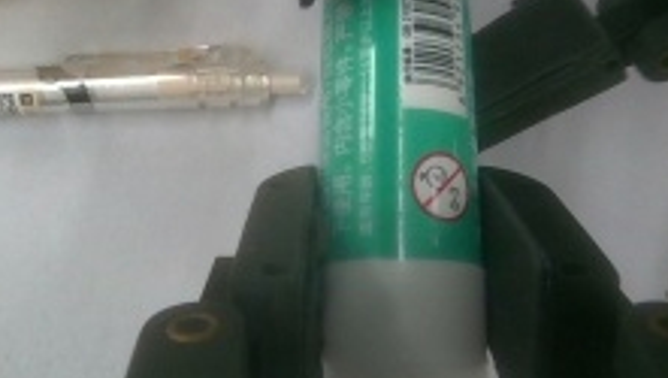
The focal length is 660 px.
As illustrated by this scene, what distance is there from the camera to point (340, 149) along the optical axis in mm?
87

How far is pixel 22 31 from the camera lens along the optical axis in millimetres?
166

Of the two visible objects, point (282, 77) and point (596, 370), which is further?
point (282, 77)

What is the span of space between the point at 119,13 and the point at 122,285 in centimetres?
7.1

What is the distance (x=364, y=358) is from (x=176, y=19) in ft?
0.408

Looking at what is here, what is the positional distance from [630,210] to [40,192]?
0.159 meters

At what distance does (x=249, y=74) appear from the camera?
16.7cm

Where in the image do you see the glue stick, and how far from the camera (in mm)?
[400, 104], 84 mm

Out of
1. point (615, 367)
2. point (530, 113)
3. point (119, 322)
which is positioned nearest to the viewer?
point (615, 367)

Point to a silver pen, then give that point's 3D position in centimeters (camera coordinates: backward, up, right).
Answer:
(7,92), at (-15.5, 2.3, -7.7)

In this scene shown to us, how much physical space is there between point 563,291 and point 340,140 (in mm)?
35

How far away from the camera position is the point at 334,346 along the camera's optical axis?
0.263 feet

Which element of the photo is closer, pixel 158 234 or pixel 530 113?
pixel 530 113

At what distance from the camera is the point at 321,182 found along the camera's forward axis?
0.296ft

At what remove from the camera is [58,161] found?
163mm

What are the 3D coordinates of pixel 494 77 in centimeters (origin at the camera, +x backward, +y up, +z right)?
(-12.4, 2.1, 3.0)

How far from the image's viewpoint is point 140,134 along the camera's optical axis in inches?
6.61

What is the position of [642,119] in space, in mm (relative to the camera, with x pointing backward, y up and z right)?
(-192, 21, 91)

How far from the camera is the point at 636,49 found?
4.72 inches
